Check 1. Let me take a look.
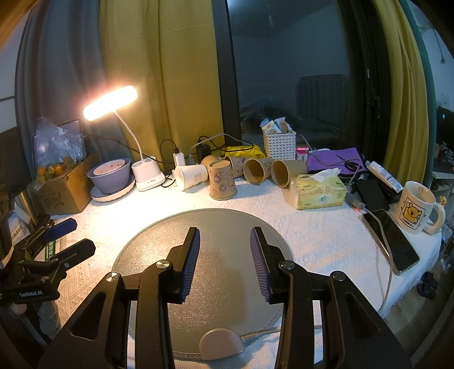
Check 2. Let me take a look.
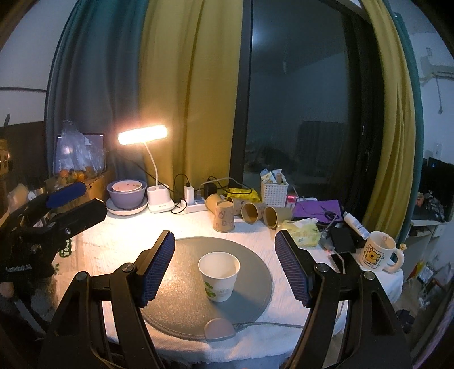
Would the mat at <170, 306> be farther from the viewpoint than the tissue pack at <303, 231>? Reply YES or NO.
NO
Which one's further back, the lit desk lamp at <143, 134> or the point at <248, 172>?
point at <248, 172>
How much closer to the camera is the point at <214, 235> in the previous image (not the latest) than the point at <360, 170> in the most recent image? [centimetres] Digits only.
52.8
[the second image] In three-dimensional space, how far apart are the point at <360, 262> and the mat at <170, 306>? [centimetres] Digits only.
48.9
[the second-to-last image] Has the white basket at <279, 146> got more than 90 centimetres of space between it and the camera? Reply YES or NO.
NO
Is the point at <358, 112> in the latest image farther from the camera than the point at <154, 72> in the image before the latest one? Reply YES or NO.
YES
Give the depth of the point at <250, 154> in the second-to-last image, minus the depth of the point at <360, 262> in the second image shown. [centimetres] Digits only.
20.2
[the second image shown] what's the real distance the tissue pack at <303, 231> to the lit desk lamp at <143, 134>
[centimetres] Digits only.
54.0
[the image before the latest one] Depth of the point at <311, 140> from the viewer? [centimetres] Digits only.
79.7
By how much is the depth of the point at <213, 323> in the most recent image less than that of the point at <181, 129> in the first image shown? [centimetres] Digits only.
31.4
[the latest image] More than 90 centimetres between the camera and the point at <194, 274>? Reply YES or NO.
NO
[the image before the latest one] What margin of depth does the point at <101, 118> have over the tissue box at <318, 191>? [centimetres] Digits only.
14.5
